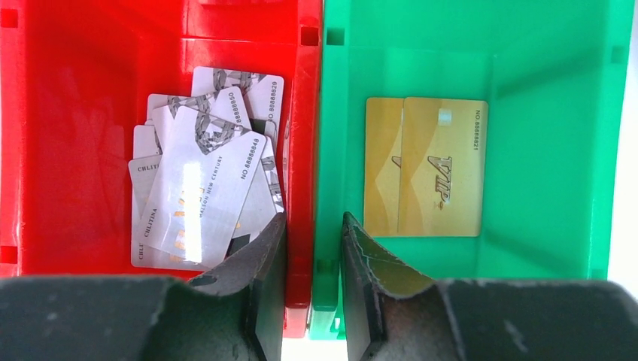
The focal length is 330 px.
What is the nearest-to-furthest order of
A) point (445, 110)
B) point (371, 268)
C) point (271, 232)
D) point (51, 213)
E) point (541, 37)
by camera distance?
point (371, 268) → point (271, 232) → point (51, 213) → point (541, 37) → point (445, 110)

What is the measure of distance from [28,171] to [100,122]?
44 millimetres

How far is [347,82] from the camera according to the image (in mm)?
126

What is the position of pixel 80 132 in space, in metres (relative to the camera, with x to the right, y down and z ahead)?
(-0.109, -0.023, 0.148)

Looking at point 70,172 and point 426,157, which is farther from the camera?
point 426,157

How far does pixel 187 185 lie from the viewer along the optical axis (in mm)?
191

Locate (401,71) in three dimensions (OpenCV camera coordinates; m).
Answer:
(0.052, -0.068, 0.201)

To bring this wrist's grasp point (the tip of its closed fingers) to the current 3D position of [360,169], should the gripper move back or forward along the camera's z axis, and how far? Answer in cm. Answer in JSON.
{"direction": "forward", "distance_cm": 5.4}

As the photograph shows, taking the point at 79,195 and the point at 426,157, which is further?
the point at 426,157

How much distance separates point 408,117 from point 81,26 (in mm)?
174

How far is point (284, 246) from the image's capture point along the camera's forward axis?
11.5 centimetres

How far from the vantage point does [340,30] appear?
0.124 meters

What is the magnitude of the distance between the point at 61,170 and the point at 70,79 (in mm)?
40

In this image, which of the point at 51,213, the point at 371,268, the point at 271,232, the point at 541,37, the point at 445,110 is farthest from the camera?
the point at 445,110

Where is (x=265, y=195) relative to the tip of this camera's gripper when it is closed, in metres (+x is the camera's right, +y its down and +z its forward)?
(-0.029, -0.008, 0.044)

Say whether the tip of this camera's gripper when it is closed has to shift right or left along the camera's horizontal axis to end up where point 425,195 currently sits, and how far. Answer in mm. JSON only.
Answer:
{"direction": "right", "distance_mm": 70}

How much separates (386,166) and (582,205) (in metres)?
0.097

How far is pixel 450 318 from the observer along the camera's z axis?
0.110ft

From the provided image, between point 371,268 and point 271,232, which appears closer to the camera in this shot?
point 371,268

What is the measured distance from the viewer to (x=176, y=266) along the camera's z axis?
192 mm

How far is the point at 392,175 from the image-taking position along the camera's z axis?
7.98 inches

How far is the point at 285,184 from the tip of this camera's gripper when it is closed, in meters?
0.047

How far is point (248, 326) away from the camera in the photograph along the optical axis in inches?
2.45

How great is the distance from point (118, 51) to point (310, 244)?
143 millimetres

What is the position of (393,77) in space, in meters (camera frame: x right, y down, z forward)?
(0.047, -0.064, 0.201)

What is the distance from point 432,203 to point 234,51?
15.4 centimetres

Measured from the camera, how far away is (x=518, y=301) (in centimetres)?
3.3
